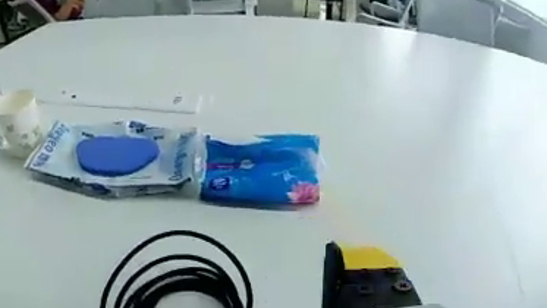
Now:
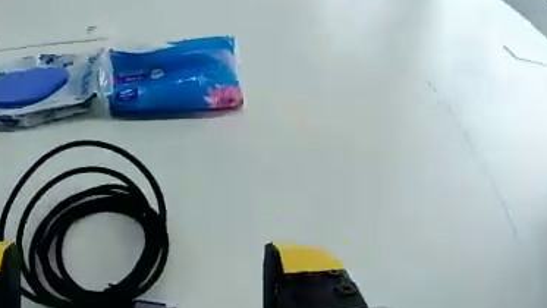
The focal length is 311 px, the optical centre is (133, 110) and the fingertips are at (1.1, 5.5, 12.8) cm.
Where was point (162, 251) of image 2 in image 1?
out of view
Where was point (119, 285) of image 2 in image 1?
out of view
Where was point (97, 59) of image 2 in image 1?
[190, 140]
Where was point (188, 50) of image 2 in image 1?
[278, 146]
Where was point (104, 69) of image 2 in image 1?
[200, 155]
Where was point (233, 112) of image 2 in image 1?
[311, 206]
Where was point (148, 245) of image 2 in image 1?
out of view
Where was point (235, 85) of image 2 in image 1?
[314, 183]
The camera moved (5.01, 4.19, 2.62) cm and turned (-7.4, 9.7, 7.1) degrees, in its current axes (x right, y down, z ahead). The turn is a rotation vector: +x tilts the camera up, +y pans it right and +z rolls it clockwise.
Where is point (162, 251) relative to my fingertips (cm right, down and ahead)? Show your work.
Match in image 1: out of view, so can't triangulate
Depth ≈ 19.8 cm
Right of the camera ≈ 2.0 cm
Down from the camera ≈ 9.8 cm
From the fingertips = (right, down, depth) - fingertips = (2.0, 9.8, 19.8) - (1.1, 5.5, 12.8) = (0.9, 4.3, 7.0) cm
Between the fingers? no
